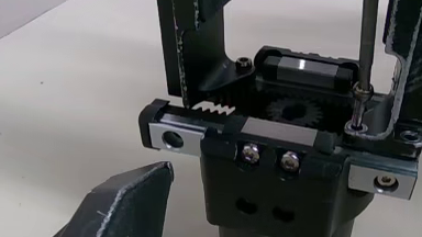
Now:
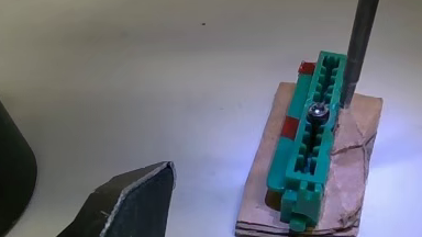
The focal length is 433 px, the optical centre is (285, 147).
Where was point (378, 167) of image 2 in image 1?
out of view
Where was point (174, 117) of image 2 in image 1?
out of view
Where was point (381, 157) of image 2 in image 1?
out of view
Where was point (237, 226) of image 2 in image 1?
out of view
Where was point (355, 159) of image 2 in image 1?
out of view
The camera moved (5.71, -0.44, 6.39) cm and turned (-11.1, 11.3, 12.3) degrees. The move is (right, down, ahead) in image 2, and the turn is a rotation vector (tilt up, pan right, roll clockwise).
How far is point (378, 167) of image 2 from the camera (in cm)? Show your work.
In image 1: out of view, so can't triangulate
Depth by eye ≈ 11.5 cm
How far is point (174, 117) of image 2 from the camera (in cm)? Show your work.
In image 1: out of view, so can't triangulate
Depth by eye ≈ 12.6 cm
